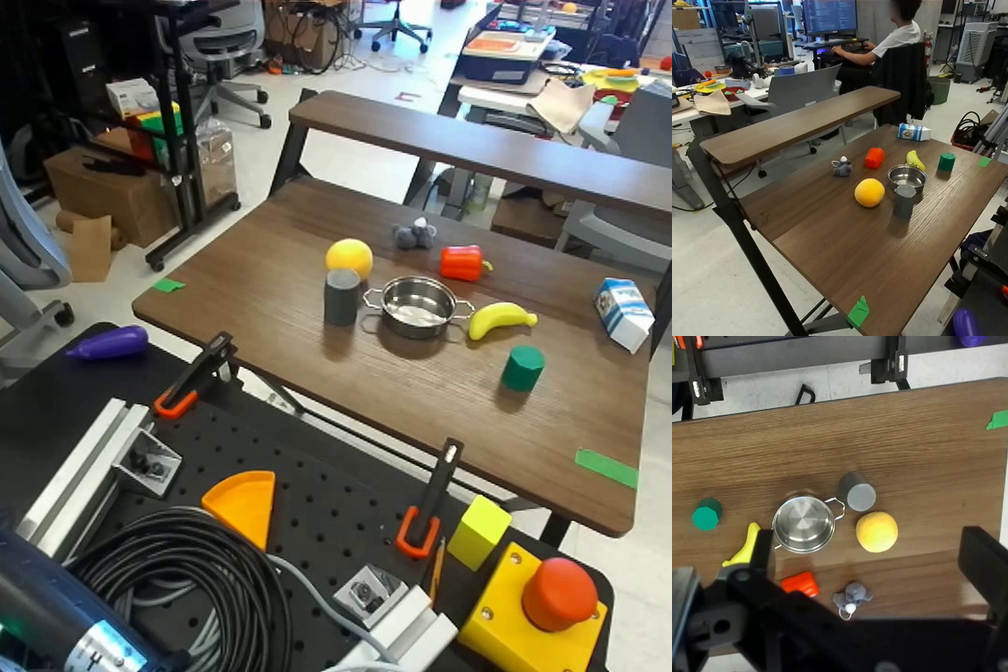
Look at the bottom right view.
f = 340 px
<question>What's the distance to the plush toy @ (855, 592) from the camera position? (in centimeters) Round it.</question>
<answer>61 centimeters</answer>
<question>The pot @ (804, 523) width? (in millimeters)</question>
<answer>102 millimeters</answer>
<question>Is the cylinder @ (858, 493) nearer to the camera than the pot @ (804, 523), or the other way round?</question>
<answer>the cylinder</answer>
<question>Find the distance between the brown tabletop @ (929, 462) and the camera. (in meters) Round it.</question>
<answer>0.56 meters</answer>
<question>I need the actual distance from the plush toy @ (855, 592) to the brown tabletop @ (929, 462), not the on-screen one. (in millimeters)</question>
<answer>258 millimeters</answer>
